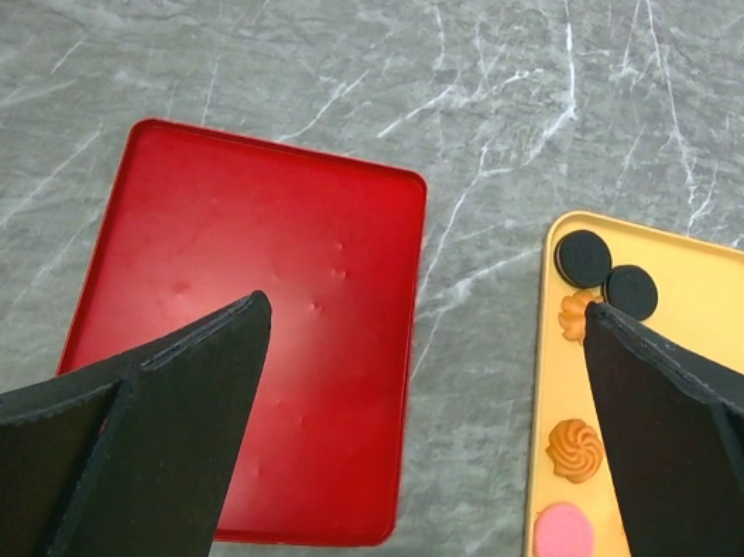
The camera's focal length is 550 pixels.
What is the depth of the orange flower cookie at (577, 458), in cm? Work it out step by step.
Physical span ~ 4.2 cm
Endpoints: (564, 420), (586, 480)
Apparent span = sqrt((586 - 564)**2 + (480 - 420)**2) = 64 px
Distance = focal length * physical span / apparent span = 550 * 4.2 / 64 = 36.1 cm
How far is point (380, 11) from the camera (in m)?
0.450
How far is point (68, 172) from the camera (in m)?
0.342
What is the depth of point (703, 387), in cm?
8.8
